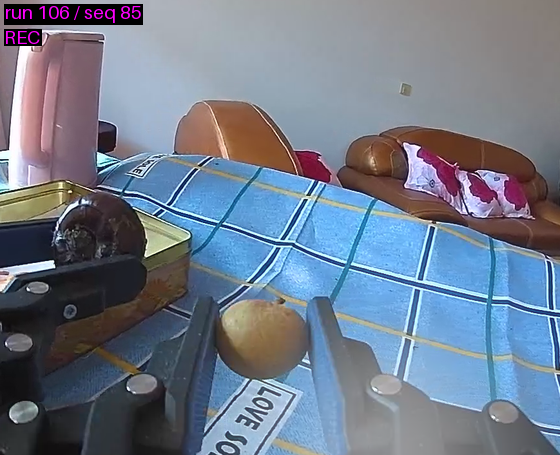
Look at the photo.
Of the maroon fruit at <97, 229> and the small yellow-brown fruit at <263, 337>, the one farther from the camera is the maroon fruit.
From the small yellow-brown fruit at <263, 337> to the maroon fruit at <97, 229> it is 8 centimetres.
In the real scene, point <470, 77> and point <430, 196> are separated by 140 centimetres, point to point.
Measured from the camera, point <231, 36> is 233 centimetres away.
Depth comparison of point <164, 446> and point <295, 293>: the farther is point <295, 293>.
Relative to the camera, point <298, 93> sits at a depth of 259 centimetres.
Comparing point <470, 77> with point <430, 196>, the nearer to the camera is point <430, 196>.
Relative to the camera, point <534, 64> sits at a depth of 300 centimetres.
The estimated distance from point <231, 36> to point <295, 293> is 238 centimetres.
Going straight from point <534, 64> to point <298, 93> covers 247 centimetres.
